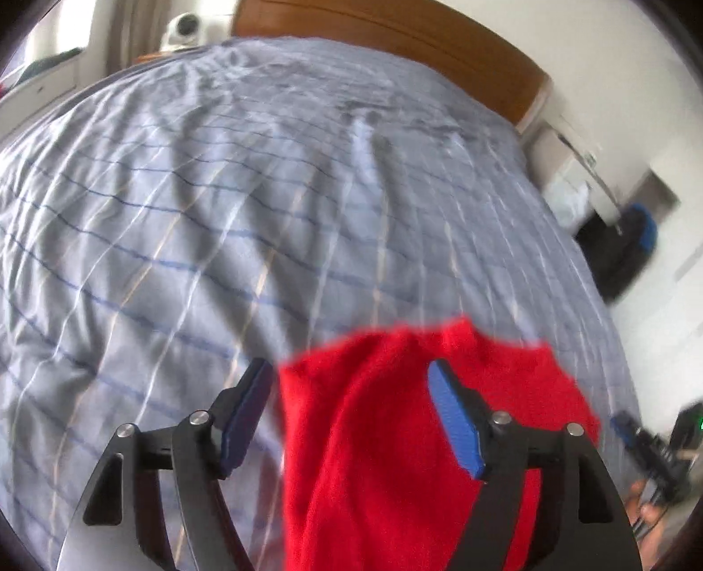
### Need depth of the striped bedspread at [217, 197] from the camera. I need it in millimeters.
About 226 mm from the camera.

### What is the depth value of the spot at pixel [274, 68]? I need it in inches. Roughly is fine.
Depth: 23 in.

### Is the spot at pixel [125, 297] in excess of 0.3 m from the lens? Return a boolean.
false

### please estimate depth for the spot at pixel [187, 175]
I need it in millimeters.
Roughly 230 mm from the viewpoint.

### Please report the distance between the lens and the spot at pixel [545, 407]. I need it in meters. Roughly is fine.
Depth: 0.22 m.

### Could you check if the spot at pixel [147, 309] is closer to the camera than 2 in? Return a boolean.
false

